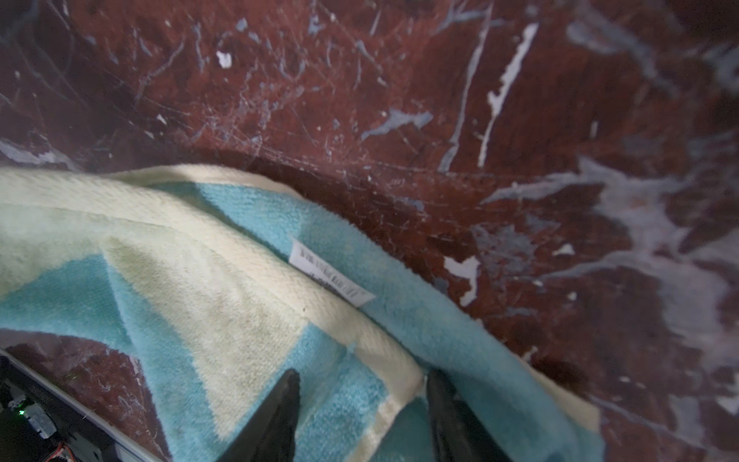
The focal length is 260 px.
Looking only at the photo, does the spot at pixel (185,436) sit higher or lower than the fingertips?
lower
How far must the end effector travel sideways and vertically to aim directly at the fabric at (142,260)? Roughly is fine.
left: 9 cm / up: 3 cm
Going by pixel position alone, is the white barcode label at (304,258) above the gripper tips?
yes
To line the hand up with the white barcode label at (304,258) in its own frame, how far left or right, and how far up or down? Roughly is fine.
left: 2 cm / up: 4 cm
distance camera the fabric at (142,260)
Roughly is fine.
about 12 cm
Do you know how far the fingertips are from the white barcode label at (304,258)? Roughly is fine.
about 5 cm
